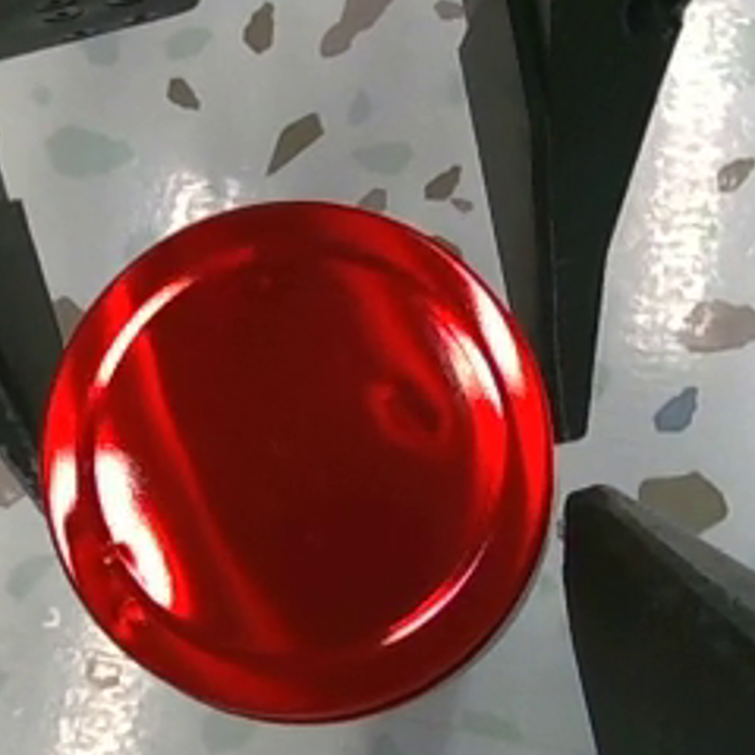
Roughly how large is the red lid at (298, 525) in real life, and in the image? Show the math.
Physical span: about 6.1 cm
Edge pixels: (298, 206), (298, 718)
Apparent span = 718 - 206 = 512 px
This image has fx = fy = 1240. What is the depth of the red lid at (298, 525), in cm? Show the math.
Depth = focal length * physical span / apparent span = 1240 * 6.1 / 512 = 14.8 cm
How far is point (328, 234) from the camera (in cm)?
15.1
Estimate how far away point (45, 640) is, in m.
0.284
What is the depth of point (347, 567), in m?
0.143
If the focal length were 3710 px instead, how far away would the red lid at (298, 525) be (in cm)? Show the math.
Depth = focal length * physical span / apparent span = 3710 * 6.1 / 512 = 44.2 cm
